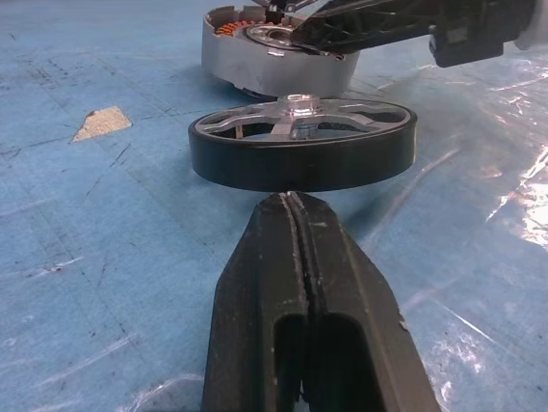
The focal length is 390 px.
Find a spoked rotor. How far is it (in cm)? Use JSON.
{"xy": [303, 143], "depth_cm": 10.9}
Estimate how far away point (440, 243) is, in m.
0.132
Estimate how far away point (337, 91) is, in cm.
21.7
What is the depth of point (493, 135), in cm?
20.8
